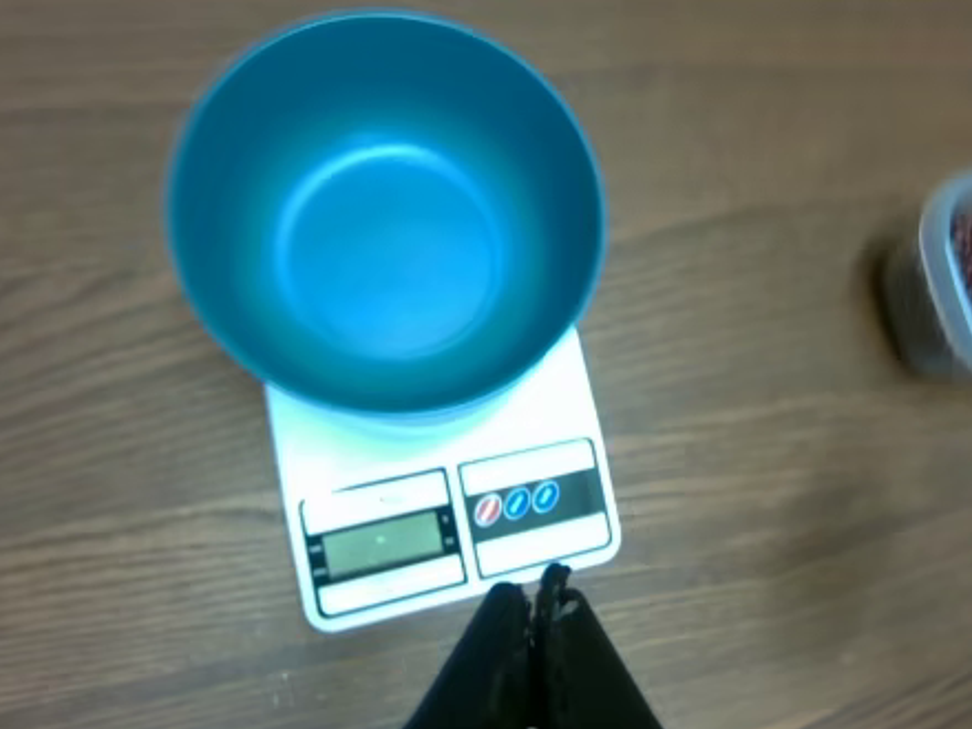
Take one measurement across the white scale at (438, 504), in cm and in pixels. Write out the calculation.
Physical span: about 15.1 cm
Edge pixels: (286, 512), (603, 452)
Apparent span = sqrt((603 - 286)^2 + (512 - 452)^2) = 323 px
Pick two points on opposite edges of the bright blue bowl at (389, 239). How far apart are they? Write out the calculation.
Physical span: about 16.5 cm
Edge pixels: (168, 212), (604, 212)
Apparent span = 604 - 168 = 436 px
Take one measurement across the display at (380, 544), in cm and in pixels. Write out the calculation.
Physical span: about 5.3 cm
Edge pixels: (325, 558), (441, 530)
Apparent span = sqrt((441 - 325)^2 + (558 - 530)^2) = 119 px
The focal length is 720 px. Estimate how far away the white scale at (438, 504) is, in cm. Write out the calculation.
Distance = focal length * physical span / apparent span = 720 * 15.1 / 323 = 33.7 cm
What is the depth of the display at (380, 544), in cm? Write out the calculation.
Distance = focal length * physical span / apparent span = 720 * 5.3 / 119 = 32.1 cm
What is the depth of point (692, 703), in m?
0.36
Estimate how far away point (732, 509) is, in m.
0.39
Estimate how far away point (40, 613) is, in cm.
31.1
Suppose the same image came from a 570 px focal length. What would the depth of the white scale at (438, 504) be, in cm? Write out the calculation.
Distance = focal length * physical span / apparent span = 570 * 15.1 / 323 = 26.6 cm
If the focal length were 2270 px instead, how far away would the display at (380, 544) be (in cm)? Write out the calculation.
Distance = focal length * physical span / apparent span = 2270 * 5.3 / 119 = 101.1 cm
